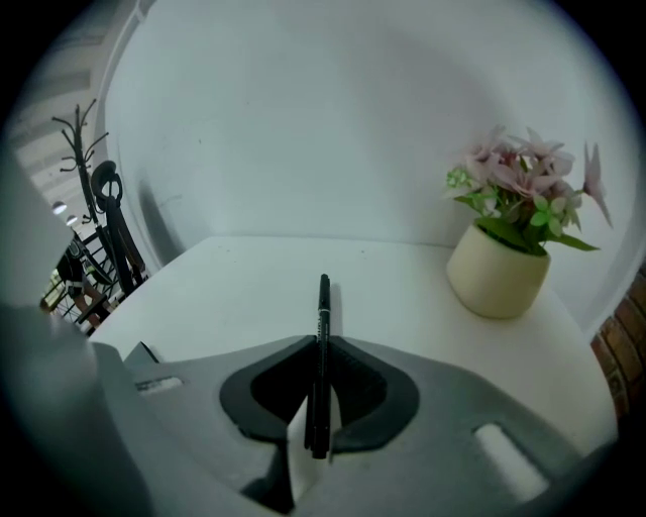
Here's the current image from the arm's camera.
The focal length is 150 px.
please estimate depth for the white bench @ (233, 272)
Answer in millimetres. 231 millimetres
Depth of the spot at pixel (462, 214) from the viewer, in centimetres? 20.2 centimetres
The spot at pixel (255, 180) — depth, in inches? 11.2 inches
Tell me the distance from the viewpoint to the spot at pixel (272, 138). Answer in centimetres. 23.2 centimetres
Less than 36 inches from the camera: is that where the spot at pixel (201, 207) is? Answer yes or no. yes
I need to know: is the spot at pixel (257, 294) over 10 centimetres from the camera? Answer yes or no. yes
